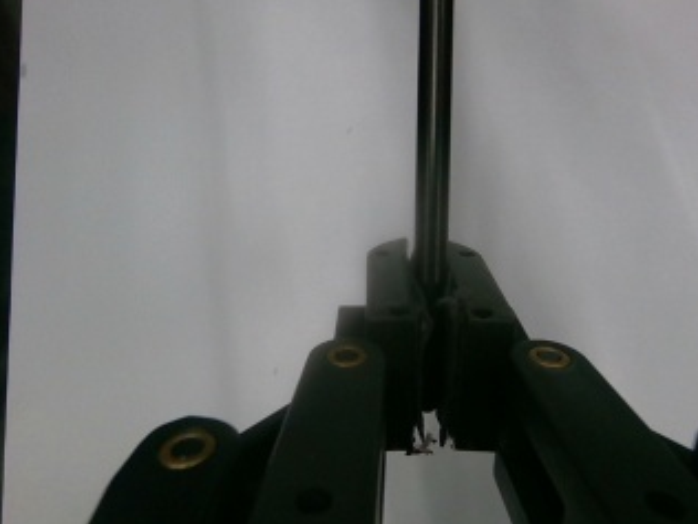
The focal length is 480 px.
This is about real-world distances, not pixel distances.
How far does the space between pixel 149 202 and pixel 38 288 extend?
4.8cm

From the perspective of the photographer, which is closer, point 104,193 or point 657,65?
point 104,193

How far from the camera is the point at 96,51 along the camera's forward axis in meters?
0.201

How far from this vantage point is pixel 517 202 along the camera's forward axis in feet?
0.656

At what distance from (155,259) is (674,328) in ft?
0.681

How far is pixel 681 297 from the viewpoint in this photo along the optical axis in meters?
0.195

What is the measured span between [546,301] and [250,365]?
0.384 feet

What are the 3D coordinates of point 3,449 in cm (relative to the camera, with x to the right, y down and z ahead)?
(-11.6, 6.3, 16.7)

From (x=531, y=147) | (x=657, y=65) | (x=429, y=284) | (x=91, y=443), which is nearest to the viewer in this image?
(x=429, y=284)

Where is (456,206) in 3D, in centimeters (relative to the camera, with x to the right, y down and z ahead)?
(4.5, -2.3, 19.7)

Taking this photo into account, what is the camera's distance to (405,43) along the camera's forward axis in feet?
0.713

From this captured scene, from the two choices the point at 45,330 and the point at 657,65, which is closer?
the point at 45,330

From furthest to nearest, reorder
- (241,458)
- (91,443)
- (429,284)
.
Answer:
1. (91,443)
2. (429,284)
3. (241,458)

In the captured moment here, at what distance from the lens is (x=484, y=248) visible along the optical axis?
0.193 m

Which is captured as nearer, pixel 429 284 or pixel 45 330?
pixel 429 284

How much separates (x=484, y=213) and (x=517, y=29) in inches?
3.90

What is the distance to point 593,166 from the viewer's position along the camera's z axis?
0.208 m

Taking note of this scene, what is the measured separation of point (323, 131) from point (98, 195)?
0.090 m

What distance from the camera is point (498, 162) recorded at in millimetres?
204

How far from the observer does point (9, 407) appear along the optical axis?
16.2cm

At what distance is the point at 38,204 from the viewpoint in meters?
0.181

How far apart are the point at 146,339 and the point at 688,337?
8.31 inches

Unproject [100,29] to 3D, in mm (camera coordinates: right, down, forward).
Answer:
(-103, -97, 204)
